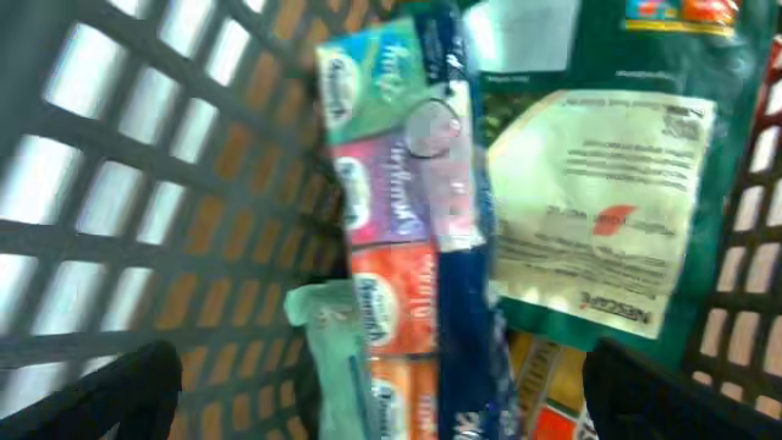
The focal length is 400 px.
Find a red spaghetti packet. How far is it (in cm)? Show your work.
Pixel: (395, 270)
Endpoints: (392, 247), (399, 354)
Size in the image = √((399 - 392)² + (354 - 247)²) = 107 px
Actual size ≈ 5.0 cm
Distance = focal length × actual size / size in the image = 400 × 5.0 / 107 = 18.7 cm
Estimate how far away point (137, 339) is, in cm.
16.4
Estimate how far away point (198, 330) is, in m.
0.195
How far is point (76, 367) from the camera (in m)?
0.145
